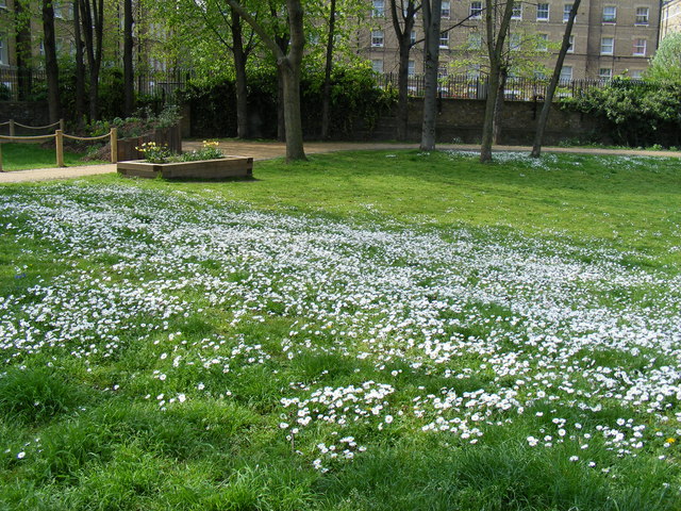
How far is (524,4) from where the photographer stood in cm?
5244

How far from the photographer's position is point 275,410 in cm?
377

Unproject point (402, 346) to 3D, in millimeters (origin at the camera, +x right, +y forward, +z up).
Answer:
(472, 4832, -690)

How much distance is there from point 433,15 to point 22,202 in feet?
51.3

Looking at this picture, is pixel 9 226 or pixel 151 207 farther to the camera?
pixel 151 207

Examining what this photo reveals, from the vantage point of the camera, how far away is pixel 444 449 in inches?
128

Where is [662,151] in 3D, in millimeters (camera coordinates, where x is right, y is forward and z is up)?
(14551, 28797, 4690)

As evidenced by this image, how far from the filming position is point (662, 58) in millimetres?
45188

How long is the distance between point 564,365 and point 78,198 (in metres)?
9.13

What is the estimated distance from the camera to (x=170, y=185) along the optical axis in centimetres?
1331

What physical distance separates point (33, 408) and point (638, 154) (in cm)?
2683

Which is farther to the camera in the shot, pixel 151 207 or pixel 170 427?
pixel 151 207

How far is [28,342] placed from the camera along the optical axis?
4.70 meters

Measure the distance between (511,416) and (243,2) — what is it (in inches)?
973

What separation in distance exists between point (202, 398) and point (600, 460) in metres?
2.24

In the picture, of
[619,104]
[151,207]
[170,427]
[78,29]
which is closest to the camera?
[170,427]

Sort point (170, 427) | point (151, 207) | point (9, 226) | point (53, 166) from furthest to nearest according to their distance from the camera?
1. point (53, 166)
2. point (151, 207)
3. point (9, 226)
4. point (170, 427)

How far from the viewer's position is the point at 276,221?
10.2 meters

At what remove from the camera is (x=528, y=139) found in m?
31.9

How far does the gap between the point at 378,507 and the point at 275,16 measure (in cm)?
2666

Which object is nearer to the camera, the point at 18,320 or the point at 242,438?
the point at 242,438

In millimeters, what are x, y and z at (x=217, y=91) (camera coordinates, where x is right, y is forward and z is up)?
(-5788, 30000, 7742)

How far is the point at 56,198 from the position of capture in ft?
35.6
